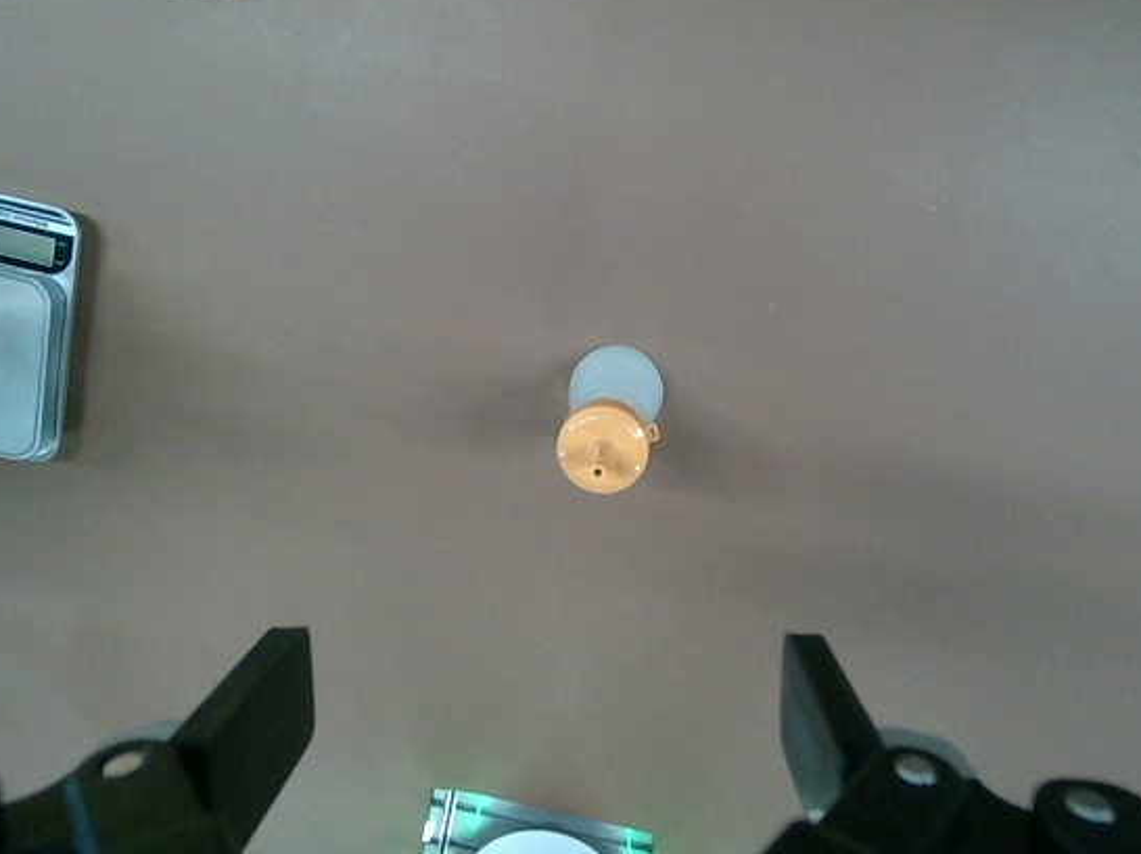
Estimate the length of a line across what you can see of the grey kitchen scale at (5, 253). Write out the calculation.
True size: about 19.9 cm
Edge pixels: (6, 197), (6, 456)
Size in pixels = 456 - 197 = 259 px
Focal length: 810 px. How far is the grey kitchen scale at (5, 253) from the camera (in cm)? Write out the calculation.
Distance = focal length * true size / size in pixels = 810 * 19.9 / 259 = 62.2 cm
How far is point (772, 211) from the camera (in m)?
0.589
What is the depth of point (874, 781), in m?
0.103
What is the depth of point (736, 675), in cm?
65.9
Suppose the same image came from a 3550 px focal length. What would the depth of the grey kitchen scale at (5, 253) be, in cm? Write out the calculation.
Distance = focal length * true size / size in pixels = 3550 * 19.9 / 259 = 272.8 cm
